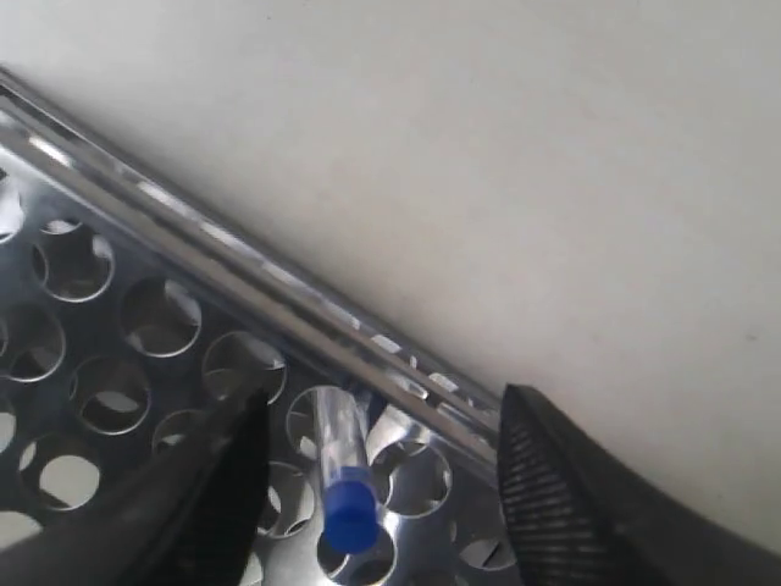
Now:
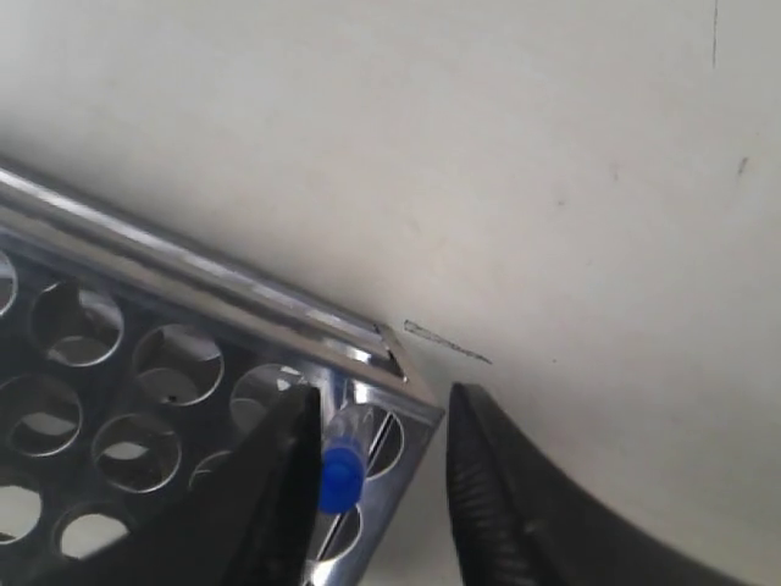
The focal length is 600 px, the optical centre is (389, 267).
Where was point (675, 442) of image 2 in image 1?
out of view
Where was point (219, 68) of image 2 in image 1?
[436, 170]
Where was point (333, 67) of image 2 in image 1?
[543, 180]
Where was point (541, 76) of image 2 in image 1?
[750, 210]
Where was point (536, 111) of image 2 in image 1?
[740, 244]
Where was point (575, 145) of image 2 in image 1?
[776, 283]
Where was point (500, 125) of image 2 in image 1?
[701, 252]
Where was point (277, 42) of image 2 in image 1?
[494, 152]
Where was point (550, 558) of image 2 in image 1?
on the gripper
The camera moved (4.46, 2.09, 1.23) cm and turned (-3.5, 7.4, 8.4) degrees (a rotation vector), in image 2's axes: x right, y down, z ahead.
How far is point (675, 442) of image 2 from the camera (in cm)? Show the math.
Match in image 1: out of view, so can't triangulate
Depth ~ 27.6 cm
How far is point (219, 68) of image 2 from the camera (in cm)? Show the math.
Match in image 1: (436, 170)
Lens distortion: small
Without the rotation = (436, 170) rotated by (3.5, -7.4, -8.4) degrees = (341, 132)
Parallax in x = 341 - 219 = 122 px
Pixels from centre = 341 - 389 = -48 px
Depth = (focal length * move right - pixels from centre * move ahead) / parallax = (600 * 4.46 - (-48) * 1.23) / 122 = (2676 - (-59.04)) / 122 = 2735.04 / 122 = 22.4 cm
